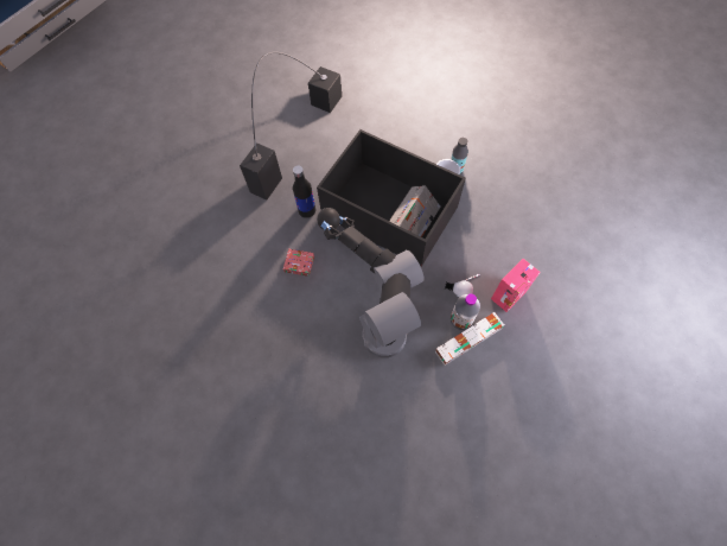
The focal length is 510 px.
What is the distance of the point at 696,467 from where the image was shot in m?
1.373

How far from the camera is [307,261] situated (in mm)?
1618

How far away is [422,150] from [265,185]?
1.890ft

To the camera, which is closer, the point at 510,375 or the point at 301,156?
the point at 510,375

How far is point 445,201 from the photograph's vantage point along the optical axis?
5.640ft

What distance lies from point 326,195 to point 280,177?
0.907 ft

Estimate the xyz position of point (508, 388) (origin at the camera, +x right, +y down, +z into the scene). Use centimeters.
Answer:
(41.6, 33.3, 146.8)

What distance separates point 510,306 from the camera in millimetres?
1529

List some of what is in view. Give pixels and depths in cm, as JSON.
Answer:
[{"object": "bottle", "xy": [465, 311], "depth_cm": 142.9}, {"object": "box", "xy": [469, 338], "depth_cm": 149.3}]

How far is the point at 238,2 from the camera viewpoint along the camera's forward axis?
7.100ft

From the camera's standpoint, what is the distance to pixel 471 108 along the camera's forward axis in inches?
74.77

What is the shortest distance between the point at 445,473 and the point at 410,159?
0.940 metres

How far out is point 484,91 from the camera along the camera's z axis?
1.931m

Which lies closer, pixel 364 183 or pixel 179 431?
pixel 179 431

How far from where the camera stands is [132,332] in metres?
1.560

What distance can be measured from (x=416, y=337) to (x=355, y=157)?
0.639m

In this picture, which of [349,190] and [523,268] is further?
[349,190]

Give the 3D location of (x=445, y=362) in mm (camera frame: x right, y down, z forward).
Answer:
(237, 259, 1474)
